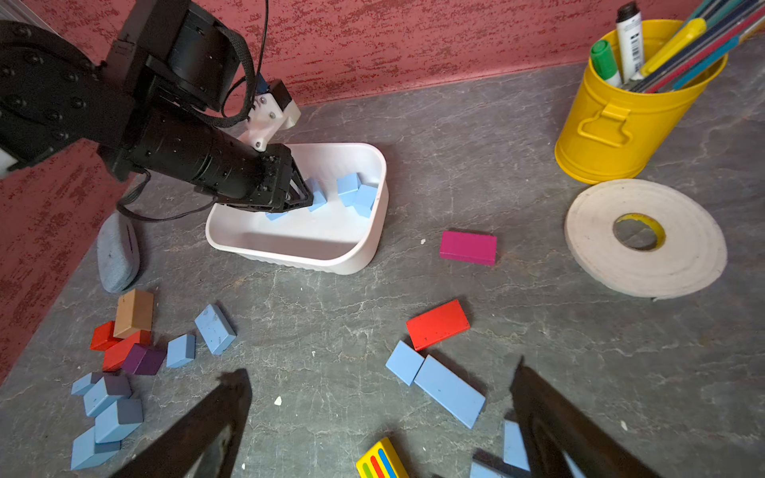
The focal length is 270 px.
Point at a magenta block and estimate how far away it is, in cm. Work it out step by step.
Position in the image: (467, 247)
Edges: (440, 243), (496, 251)
Apparent size = sqrt((496 - 440)**2 + (251 - 243)**2) = 57 px
True size ~ 6.1 cm
Distance = focal length * true size / apparent size = 270 * 6.1 / 57 = 28.9 cm
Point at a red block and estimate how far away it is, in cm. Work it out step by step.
Position in the image: (437, 325)
Edges: (410, 337), (464, 313)
Apparent size = sqrt((464 - 410)**2 + (337 - 313)**2) = 59 px
True size ~ 6.0 cm
Distance = focal length * true size / apparent size = 270 * 6.0 / 59 = 27.5 cm
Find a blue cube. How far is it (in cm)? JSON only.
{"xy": [317, 194], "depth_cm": 39.3}
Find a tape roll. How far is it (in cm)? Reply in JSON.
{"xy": [646, 236], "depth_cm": 27.5}
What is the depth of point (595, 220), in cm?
28.6
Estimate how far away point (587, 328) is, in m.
0.255
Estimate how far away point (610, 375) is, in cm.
23.5
